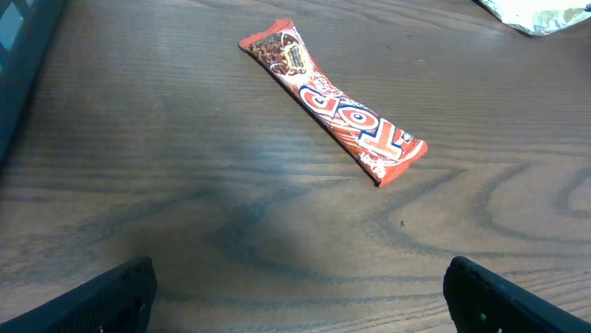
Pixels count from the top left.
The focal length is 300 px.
(1) Estimate the camera's range to the spot at (239,33).
Solution: roughly 11 inches
(2) is the spot at (175,14) behind the spot at (511,139) depth-wise
True or false?
Solution: false
(3) camera to the spot at (295,158) distance pls
Solution: roughly 9 inches
(4) Is the spot at (26,192) farther from the camera than the spot at (289,124), or is it the other way around?
Solution: the spot at (289,124)
(5) Given 20 inches, is the spot at (309,103) nearer the camera than that? True or false?
Solution: true
(6) In three-dimensional space, how far apart are the spot at (295,158) and the spot at (309,103)?
Solution: roughly 2 inches
